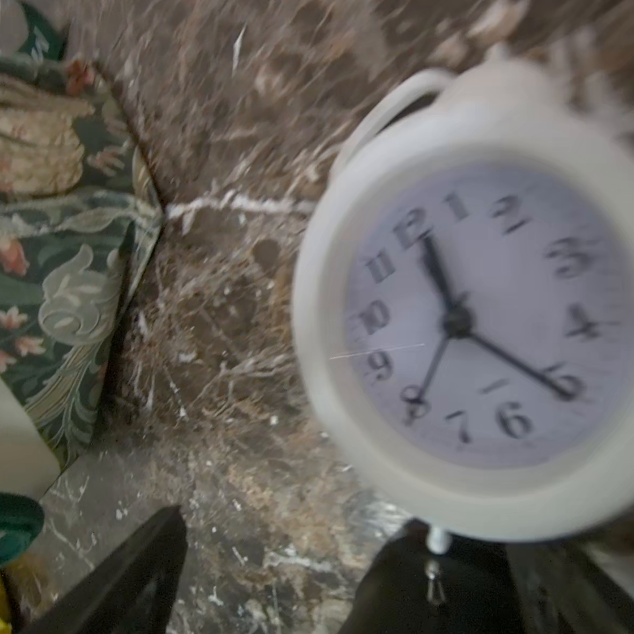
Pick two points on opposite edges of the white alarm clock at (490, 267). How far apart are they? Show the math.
Real size ≈ 11.9 cm
Edge pixels: (438, 70), (562, 534)
Apparent size = √((562 - 438)² + (534 - 70)²) = 480 px
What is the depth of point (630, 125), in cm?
8.8
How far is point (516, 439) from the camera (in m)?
0.076
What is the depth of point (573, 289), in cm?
6.9
